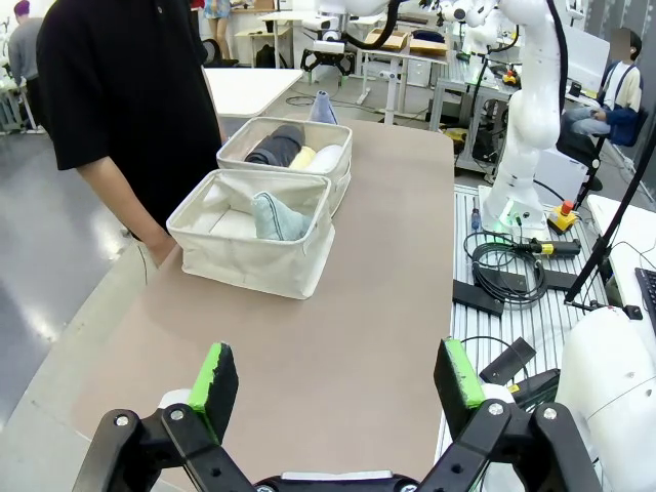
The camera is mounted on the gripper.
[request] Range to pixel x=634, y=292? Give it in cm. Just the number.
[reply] 77.8
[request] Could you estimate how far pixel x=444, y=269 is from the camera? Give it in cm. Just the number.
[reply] 74.5
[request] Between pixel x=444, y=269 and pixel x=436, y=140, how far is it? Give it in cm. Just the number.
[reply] 57.4
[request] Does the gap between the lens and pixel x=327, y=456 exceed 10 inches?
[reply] yes
